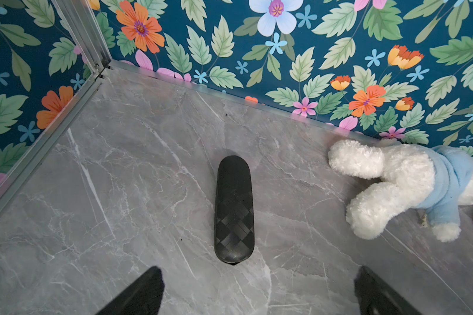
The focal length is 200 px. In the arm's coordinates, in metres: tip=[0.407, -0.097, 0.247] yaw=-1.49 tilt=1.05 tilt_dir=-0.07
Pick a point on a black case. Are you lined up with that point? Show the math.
Black case: pixel (234, 209)
Spot straight below the gripper: (222, 290)
Error right in the picture ≈ 0.005 m
Error up in the picture ≈ 0.100 m
Picture right, in the arm's axes = (cos(yaw), sin(yaw)) = (cos(-1.49), sin(-1.49)) = (0.081, -0.997)
Picture up, in the arm's axes = (-sin(yaw), cos(yaw)) = (0.997, 0.081)
Move = error right · picture right + error up · picture up = 0.005 · (0.081, -0.997) + 0.100 · (0.997, 0.081) = (0.100, 0.003) m
Target = tip + move = (0.407, -0.097) + (0.100, 0.003) = (0.507, -0.094) m
Length of the move = √(0.100² + 0.003²) = 0.100 m
Lined up (within 0.02 m)? 0.100 ≥ 0.02, so no
